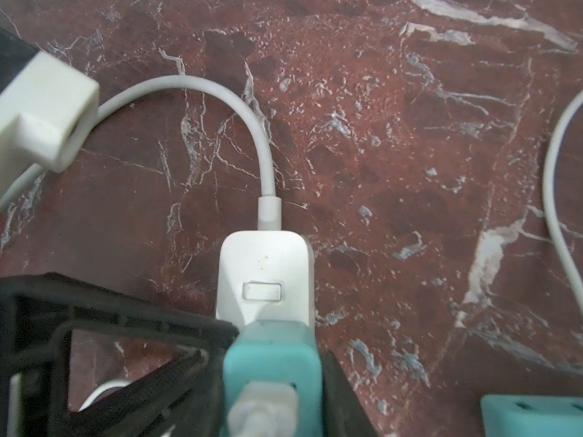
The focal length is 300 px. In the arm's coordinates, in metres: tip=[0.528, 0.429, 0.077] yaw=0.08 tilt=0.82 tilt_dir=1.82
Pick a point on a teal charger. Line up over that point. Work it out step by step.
Teal charger: pixel (539, 430)
Where the gripper would land: (271, 365)
Gap right in the picture ≈ 0.086 m
Gap up in the picture ≈ -0.019 m
Picture right, in the arm's axes = (cos(yaw), sin(yaw)) = (cos(0.08), sin(0.08)) = (0.997, 0.080)
Picture up, in the arm's axes = (-sin(yaw), cos(yaw)) = (-0.080, 0.997)
Move = gap right × picture right + gap up × picture up = 0.086 × (0.997, 0.080) + (-0.019) × (-0.080, 0.997) = (0.087, -0.012) m
New position = tip + move = (0.528, 0.429) + (0.087, -0.012) = (0.615, 0.417) m
Distance to move = √(0.087² + (-0.012)²) = 0.088 m
Lined up to begin with (within 0.02 m)? 0.088 ≥ 0.02, so no
